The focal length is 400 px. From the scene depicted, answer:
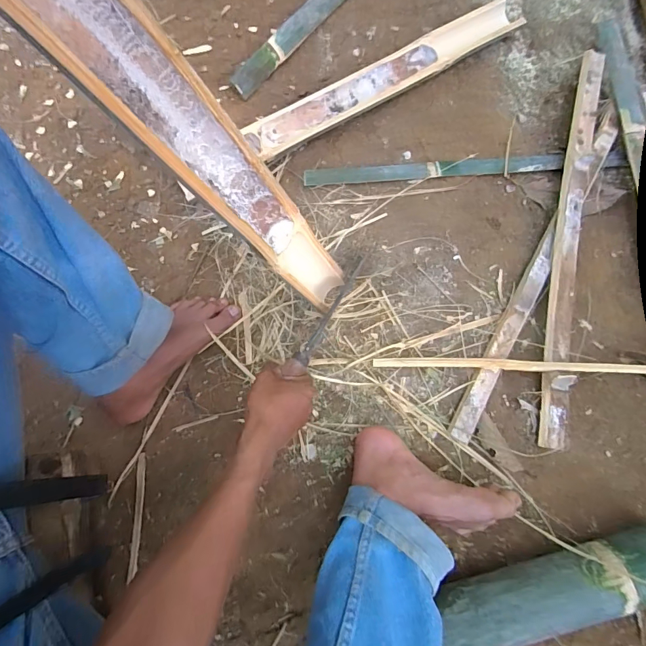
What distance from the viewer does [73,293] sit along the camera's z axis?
0.430 m

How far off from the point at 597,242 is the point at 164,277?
726 millimetres

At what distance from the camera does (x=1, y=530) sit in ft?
1.160

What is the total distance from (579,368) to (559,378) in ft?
0.111

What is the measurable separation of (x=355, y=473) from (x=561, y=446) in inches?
12.05

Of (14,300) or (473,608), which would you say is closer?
(14,300)

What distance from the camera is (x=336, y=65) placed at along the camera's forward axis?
750 millimetres

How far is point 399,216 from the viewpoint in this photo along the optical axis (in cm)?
66.8

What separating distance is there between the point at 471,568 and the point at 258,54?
89.9 centimetres

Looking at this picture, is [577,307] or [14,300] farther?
[577,307]

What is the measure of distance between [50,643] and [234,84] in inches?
30.83

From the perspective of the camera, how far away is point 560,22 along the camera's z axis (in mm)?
753

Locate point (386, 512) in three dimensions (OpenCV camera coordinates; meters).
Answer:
(0.071, 0.212, 0.448)

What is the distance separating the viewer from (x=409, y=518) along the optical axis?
17.85 inches

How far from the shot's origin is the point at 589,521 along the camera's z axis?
0.564 meters

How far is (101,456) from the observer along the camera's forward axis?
1.901 ft

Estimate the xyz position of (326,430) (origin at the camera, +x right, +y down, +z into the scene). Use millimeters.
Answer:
(5, 158, 586)

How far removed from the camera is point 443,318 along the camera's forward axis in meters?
0.624

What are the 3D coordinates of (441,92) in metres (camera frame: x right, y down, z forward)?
(0.214, -0.418, 0.721)

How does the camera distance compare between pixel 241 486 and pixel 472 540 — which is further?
pixel 472 540

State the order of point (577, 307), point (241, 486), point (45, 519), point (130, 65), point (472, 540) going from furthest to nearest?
point (577, 307) > point (472, 540) > point (45, 519) > point (241, 486) > point (130, 65)

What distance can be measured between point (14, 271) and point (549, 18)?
3.179 ft

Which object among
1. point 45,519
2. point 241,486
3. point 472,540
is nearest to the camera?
point 241,486
